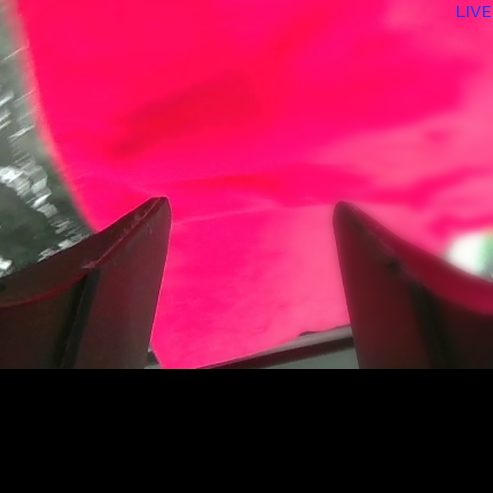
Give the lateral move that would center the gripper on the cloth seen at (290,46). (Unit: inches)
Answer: 0.7 inches right
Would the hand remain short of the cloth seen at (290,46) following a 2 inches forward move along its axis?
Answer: Yep
